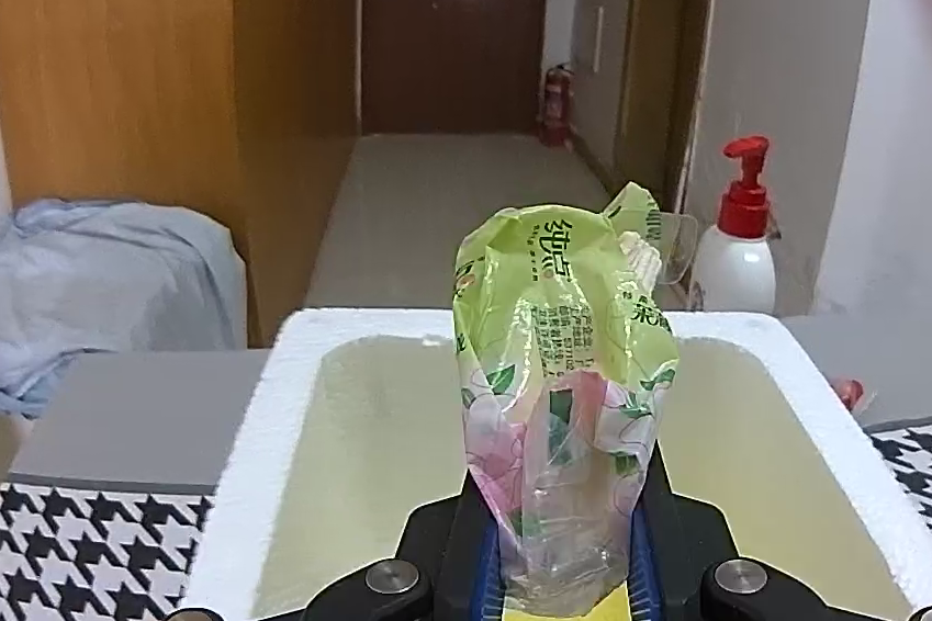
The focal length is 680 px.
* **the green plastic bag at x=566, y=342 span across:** 32 mm.
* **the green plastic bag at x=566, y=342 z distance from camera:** 111 mm.
